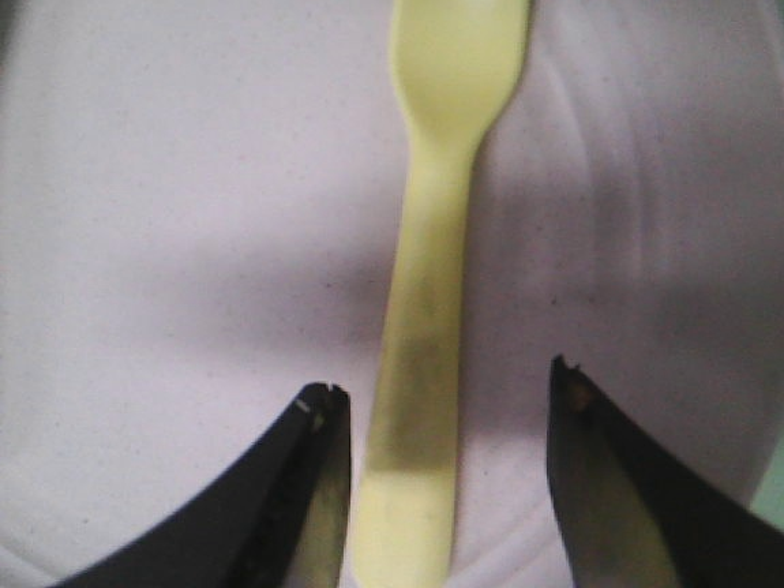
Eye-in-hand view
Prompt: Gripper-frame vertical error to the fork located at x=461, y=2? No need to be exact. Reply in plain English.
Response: For the arm to point straight at the fork located at x=461, y=2, its up/down shift in the gripper's frame is 7 cm up.

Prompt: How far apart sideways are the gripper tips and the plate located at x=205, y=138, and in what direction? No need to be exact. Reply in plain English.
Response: The side-to-side move that centers the gripper on the plate located at x=205, y=138 is 5 cm to the left.

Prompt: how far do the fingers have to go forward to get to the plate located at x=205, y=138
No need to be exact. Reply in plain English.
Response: Along the tool axis, the plate located at x=205, y=138 sits beyond the tool tip by 4 cm.

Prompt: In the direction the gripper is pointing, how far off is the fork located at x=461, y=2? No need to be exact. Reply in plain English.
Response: Ignoring sideways offset, the fork located at x=461, y=2 is ahead of the fingertips along the gripper's pointing direction by 4 cm.

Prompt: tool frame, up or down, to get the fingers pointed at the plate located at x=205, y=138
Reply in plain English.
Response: In gripper coordinates, the vertical direction toward the plate located at x=205, y=138 is up.

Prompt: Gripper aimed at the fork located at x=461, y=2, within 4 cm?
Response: No

